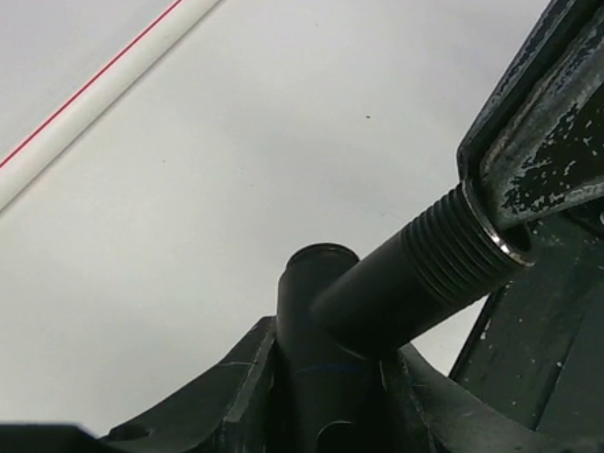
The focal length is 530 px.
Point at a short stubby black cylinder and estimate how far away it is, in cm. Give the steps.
Position in the image: (449, 258)
Opposite edges: (393, 237), (451, 314)
Span in the image = √((451 - 393)² + (314 - 237)²) = 96 px
Actual span ≈ 1.9 cm
Depth = focal length · actual span / span in the image = 530 · 1.9 / 96 = 10.5 cm
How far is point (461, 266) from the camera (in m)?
0.096
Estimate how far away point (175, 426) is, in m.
0.077
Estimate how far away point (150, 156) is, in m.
0.401
